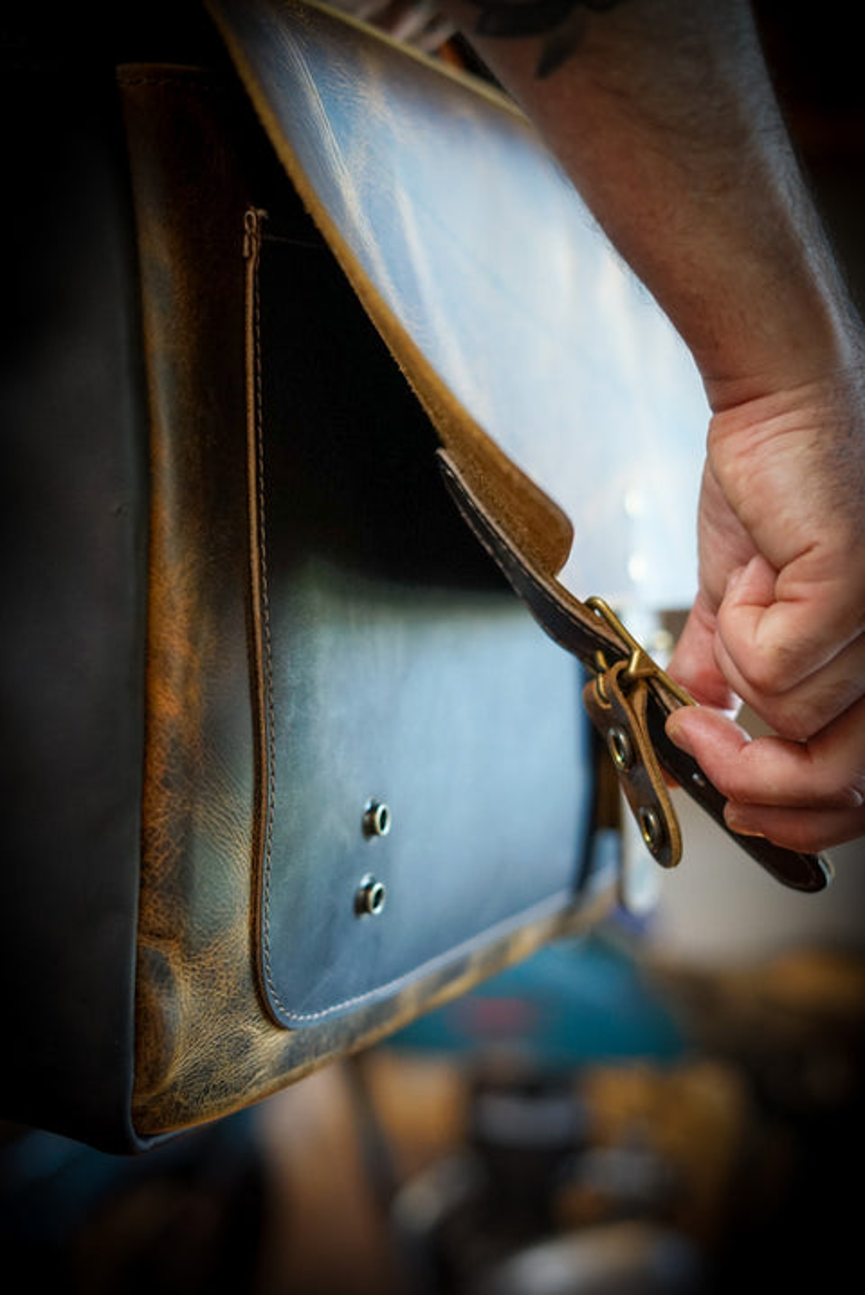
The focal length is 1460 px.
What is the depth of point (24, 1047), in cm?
41.6
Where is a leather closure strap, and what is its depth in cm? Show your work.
Pixel: (626, 703)
Endpoints: (438, 454), (806, 890)
Span in the image = √((806 - 438)² + (890 - 454)²) = 571 px
Real span ≈ 16.5 cm
Depth = focal length × real span / span in the image = 1460 × 16.5 / 571 = 42.2 cm
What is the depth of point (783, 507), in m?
0.380
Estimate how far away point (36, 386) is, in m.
0.410
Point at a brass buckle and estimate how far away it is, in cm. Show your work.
Pixel: (635, 660)
Endpoints: (586, 598), (683, 705)
Span in the image = √((683 - 586)² + (705 - 598)²) = 144 px
Real span ≈ 4.1 cm
Depth = focal length × real span / span in the image = 1460 × 4.1 / 144 = 41.6 cm
